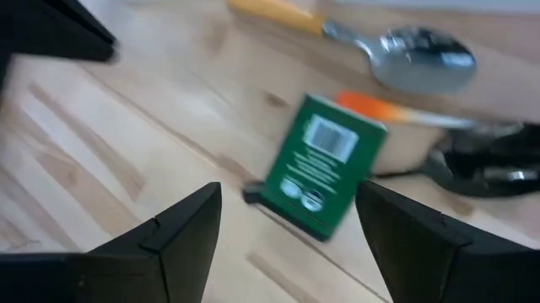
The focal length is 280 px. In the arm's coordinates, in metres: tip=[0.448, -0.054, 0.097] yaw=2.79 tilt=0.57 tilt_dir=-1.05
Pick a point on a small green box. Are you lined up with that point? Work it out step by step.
Small green box: at (325, 164)
Where the gripper would land: (335, 179)
Offset right in the picture ≈ -0.007 m
Offset up in the picture ≈ 0.009 m
Picture right, in the arm's axes = (cos(yaw), sin(yaw)) = (cos(2.79), sin(2.79)) = (-0.939, 0.344)
Picture up, in the arm's axes = (-sin(yaw), cos(yaw)) = (-0.344, -0.939)
Move = offset right × picture right + offset up × picture up = -0.007 × (-0.939, 0.344) + 0.009 × (-0.344, -0.939) = (0.003, -0.011) m
New position = tip + move = (0.448, -0.054) + (0.003, -0.011) = (0.451, -0.065) m
Length of the move = √(0.003² + (-0.011)²) = 0.011 m
Lined up (within 0.02 m)? 0.011 < 0.02, so yes
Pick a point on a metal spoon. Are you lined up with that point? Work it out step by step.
Metal spoon: at (423, 58)
Where the gripper would land: (335, 179)
Offset right in the picture ≈ 0.049 m
Offset up in the picture ≈ 0.073 m
Picture right, in the arm's axes = (cos(yaw), sin(yaw)) = (cos(2.79), sin(2.79)) = (-0.939, 0.344)
Picture up, in the arm's axes = (-sin(yaw), cos(yaw)) = (-0.344, -0.939)
Move = offset right × picture right + offset up × picture up = 0.049 × (-0.939, 0.344) + 0.073 × (-0.344, -0.939) = (-0.071, -0.052) m
New position = tip + move = (0.448, -0.054) + (-0.071, -0.052) = (0.377, -0.106) m
Length of the move = √((-0.071)² + (-0.052)²) = 0.088 m
Lined up (within 0.02 m)? 0.088 ≥ 0.02, so no
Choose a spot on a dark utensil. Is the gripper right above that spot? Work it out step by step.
Dark utensil: at (485, 160)
Where the gripper would land: (335, 179)
Offset right in the picture ≈ 0.079 m
Offset up in the picture ≈ 0.013 m
Picture right, in the arm's axes = (cos(yaw), sin(yaw)) = (cos(2.79), sin(2.79)) = (-0.939, 0.344)
Picture up, in the arm's axes = (-sin(yaw), cos(yaw)) = (-0.344, -0.939)
Move = offset right × picture right + offset up × picture up = 0.079 × (-0.939, 0.344) + 0.013 × (-0.344, -0.939) = (-0.079, 0.015) m
New position = tip + move = (0.448, -0.054) + (-0.079, 0.015) = (0.369, -0.039) m
Length of the move = √((-0.079)² + 0.015²) = 0.080 m
Lined up (within 0.02 m)? 0.080 ≥ 0.02, so no
